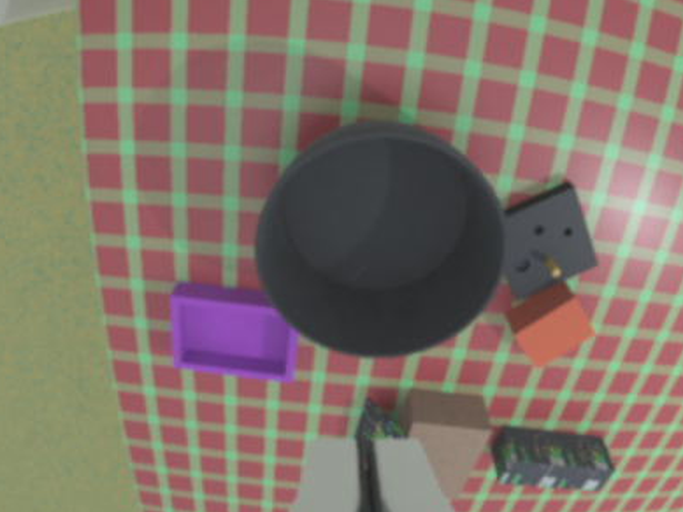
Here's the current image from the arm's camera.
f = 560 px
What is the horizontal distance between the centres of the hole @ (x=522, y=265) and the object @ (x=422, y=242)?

12.0 cm.

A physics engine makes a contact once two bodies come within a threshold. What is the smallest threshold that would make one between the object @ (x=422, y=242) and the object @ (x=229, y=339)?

2.2 cm.

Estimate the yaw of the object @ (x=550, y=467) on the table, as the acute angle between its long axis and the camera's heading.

78 deg.

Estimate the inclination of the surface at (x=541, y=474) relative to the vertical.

89 deg.

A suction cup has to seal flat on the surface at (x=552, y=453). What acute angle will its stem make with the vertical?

90 deg.

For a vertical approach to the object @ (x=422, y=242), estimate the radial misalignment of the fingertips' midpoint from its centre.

7.6 cm.

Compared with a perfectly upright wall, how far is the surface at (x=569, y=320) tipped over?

90 deg.

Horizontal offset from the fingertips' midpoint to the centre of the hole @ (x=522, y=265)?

17.5 cm.

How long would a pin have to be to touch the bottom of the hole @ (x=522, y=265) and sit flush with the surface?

0.4 cm.

